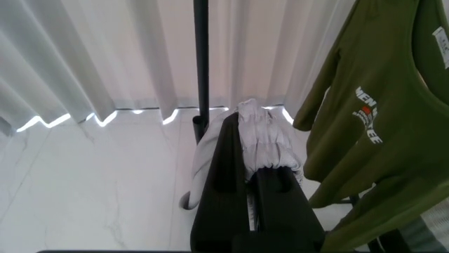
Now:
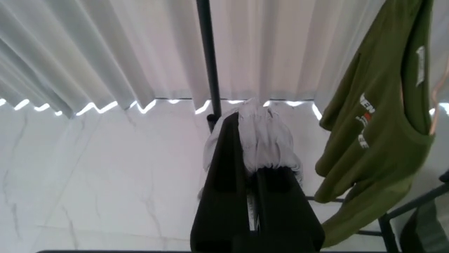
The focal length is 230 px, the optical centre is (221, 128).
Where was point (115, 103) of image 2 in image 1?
[67, 116]
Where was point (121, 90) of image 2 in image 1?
[75, 100]
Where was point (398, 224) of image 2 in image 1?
hidden
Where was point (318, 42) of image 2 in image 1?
[288, 46]
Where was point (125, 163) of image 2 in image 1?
[83, 184]
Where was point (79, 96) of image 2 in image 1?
[21, 109]
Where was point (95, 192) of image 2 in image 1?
[43, 224]
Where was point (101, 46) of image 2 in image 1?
[48, 49]
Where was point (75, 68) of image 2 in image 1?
[14, 75]
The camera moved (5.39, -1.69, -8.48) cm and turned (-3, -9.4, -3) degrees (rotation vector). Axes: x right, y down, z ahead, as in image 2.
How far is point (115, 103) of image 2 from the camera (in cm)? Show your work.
Same point in image 1: (67, 116)
Lens distortion: small
Without the rotation = (67, 116) rotated by (3, 9.4, 3) degrees = (117, 99)
Shift in y = 99 - 103 = -4 px, too small to triangulate
Depth ≈ 162.2 cm
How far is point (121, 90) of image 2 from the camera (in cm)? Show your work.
Same point in image 1: (75, 100)
Lens distortion: small
Without the rotation = (75, 100) rotated by (3, 9.4, 3) degrees = (124, 84)
Shift in y = 84 - 90 = -6 px, too small to triangulate
Depth ≈ 153.1 cm
